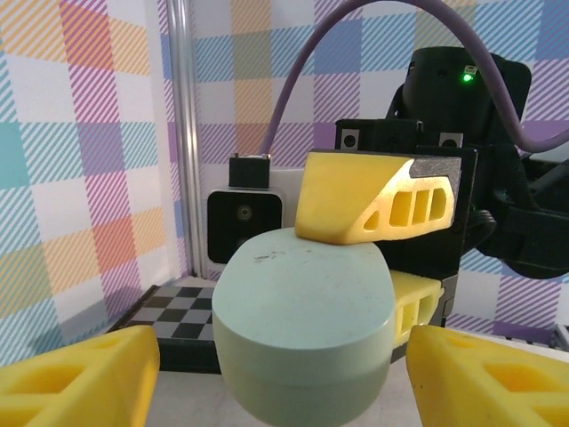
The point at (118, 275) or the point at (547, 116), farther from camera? Probably the point at (118, 275).
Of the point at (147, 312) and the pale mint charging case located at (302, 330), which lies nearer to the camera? The pale mint charging case located at (302, 330), it seems.
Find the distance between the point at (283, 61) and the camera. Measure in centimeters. That's 68.2 cm.
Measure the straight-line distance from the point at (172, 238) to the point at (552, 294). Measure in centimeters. Around 74.5 cm, point to point.
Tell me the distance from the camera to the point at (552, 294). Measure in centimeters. The depth is 58.5 cm.
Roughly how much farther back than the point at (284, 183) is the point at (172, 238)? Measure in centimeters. That's about 61.2 cm.
